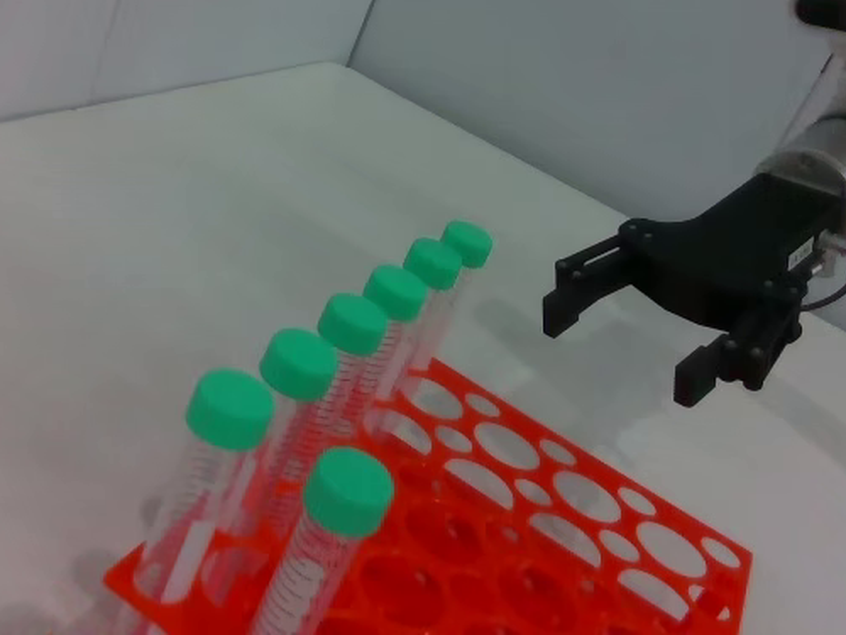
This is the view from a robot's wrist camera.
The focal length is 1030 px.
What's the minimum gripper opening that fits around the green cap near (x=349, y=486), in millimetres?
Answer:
20mm
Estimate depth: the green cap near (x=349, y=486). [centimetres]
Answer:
25.1cm
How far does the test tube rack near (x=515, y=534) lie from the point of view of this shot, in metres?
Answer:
0.377m
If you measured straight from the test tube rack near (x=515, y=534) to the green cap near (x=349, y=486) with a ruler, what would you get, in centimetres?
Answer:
14.7cm
